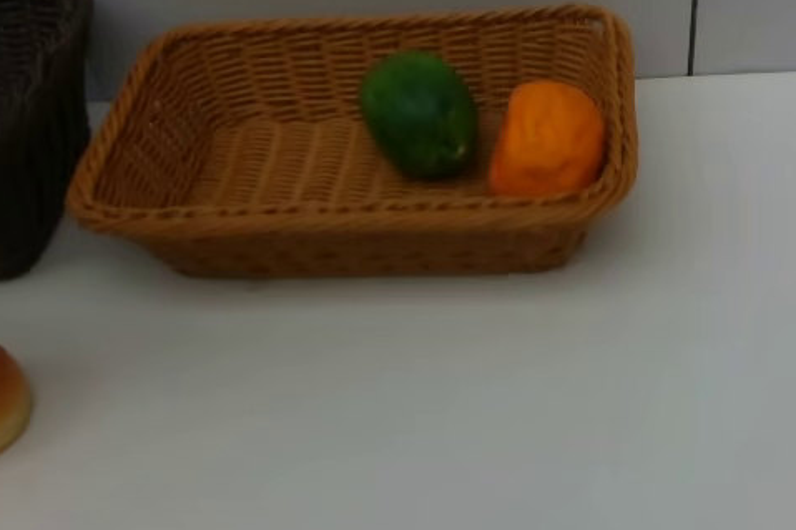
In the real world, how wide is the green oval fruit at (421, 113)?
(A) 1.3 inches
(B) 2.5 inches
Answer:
(B) 2.5 inches
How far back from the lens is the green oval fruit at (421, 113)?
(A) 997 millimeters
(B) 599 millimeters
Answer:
(B) 599 millimeters
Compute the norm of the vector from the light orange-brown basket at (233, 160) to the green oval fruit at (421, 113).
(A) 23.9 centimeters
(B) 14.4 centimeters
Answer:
(B) 14.4 centimeters
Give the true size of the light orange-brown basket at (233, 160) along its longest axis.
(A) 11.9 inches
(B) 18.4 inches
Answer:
(A) 11.9 inches
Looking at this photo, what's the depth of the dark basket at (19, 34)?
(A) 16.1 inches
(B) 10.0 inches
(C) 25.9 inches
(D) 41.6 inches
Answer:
(C) 25.9 inches
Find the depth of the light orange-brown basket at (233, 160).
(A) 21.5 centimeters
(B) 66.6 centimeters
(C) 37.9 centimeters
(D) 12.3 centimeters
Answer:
(B) 66.6 centimeters
